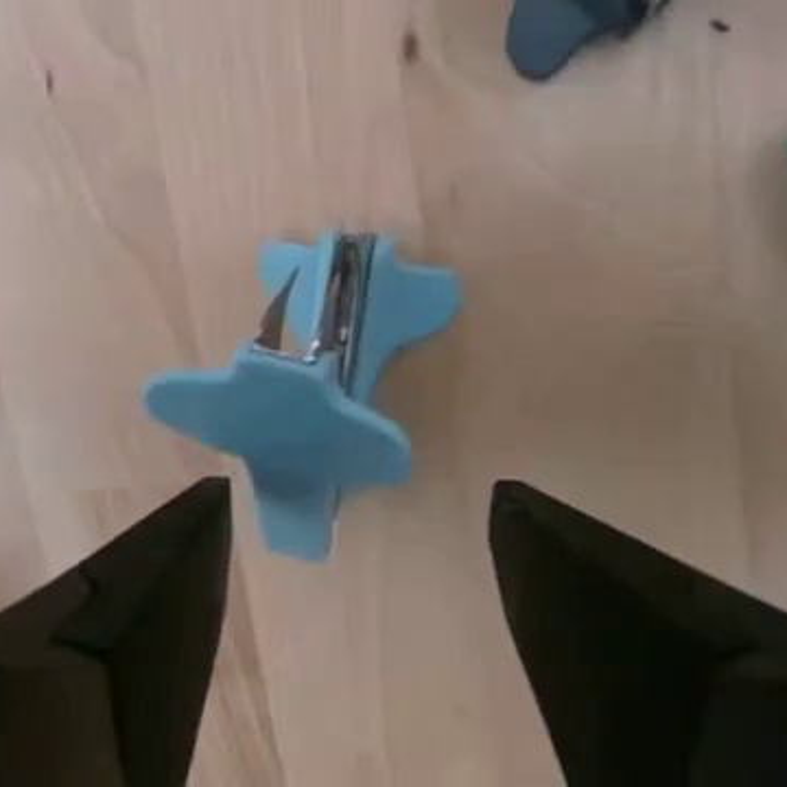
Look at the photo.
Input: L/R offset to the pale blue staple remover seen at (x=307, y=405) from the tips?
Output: left: 0.010 metres
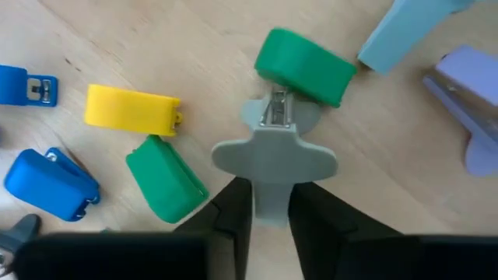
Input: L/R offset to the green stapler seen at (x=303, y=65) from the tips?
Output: right: 0.011 metres
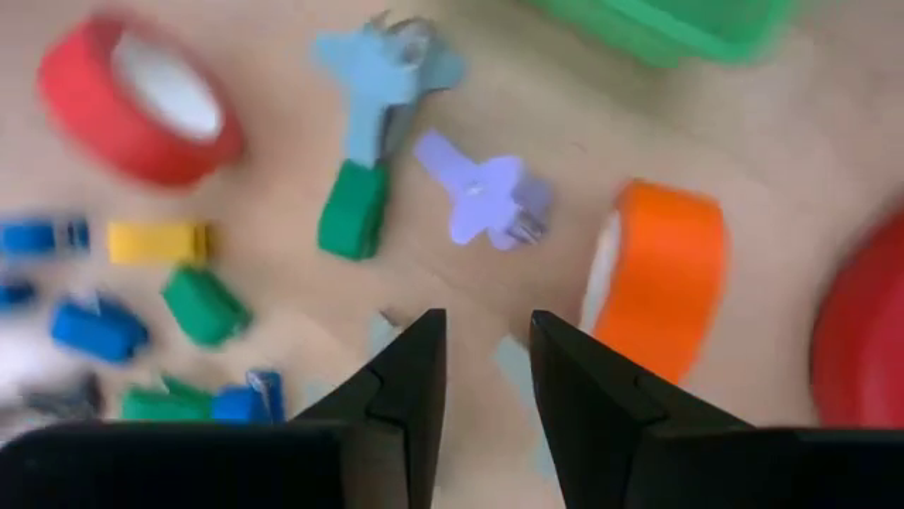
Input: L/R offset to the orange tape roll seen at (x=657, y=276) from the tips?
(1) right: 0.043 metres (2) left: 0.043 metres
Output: 1
